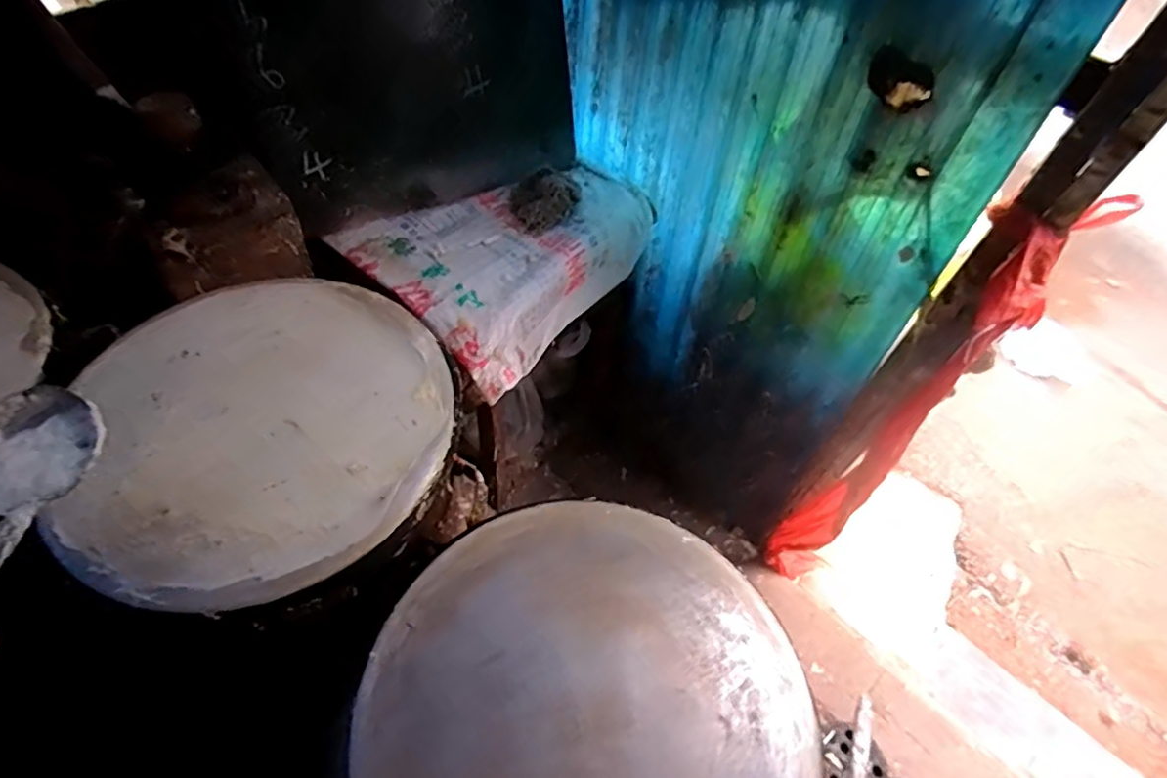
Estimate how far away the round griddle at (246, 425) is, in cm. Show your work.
Edge pixels: (68, 387), (454, 387)
True size ≈ 38.2 cm
Size in pixels = 454 − 68 = 386 px
Focal length ≈ 610 px
Distance from the camera = focal length × true size ÷ size in pixels = 610 × 38.2 ÷ 386 = 60.4 cm
